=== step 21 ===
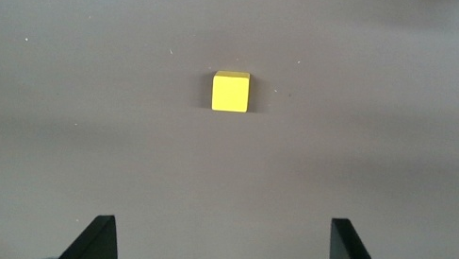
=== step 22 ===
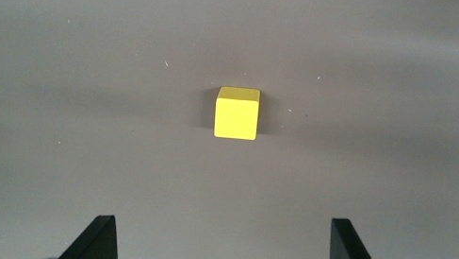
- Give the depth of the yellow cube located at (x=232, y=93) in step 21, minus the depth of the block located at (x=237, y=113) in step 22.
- 3.3 in
